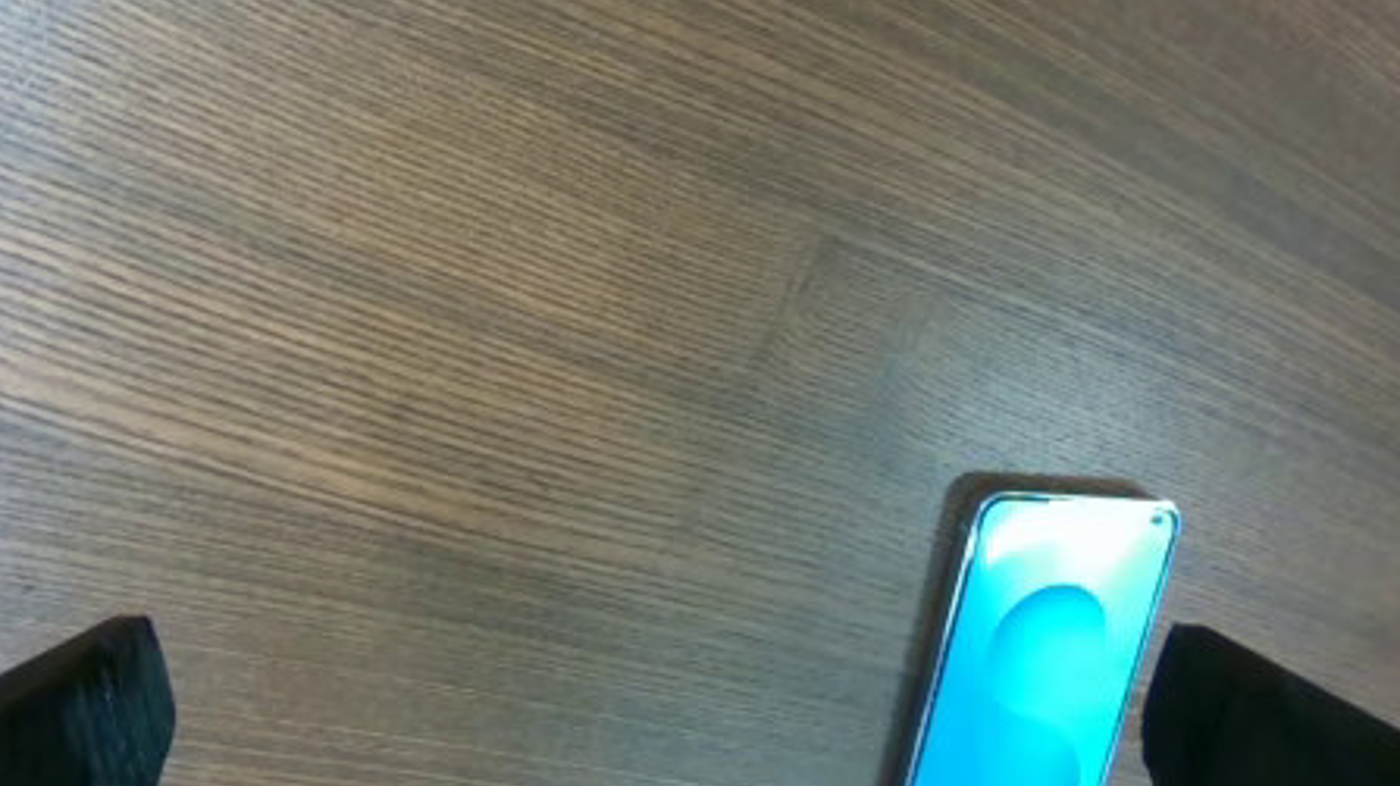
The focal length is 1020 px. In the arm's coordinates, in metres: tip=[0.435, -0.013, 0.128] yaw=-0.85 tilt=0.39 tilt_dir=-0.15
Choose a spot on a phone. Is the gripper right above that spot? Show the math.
Phone: at (1060, 568)
Going straight down, the gripper lands at: (477, 338)
Error right in the picture: about 0.160 m
Error up in the picture: about -0.074 m
Picture right, in the arm's axes = (cos(yaw), sin(yaw)) = (cos(-0.85), sin(-0.85)) = (0.660, -0.751)
Picture up, in the arm's axes = (-sin(yaw), cos(yaw)) = (0.751, 0.660)
Move = error right * picture right + error up * picture up = 0.160 * (0.660, -0.751) + (-0.074) * (0.751, 0.660) = (0.050, -0.169) m
Target = tip + move = (0.435, -0.013) + (0.050, -0.169) = (0.485, -0.182) m
Length of the move = sqrt(0.050^2 + (-0.169)^2) = 0.176 m
Lined up (within 0.02 m)? 0.176 >= 0.02, so no
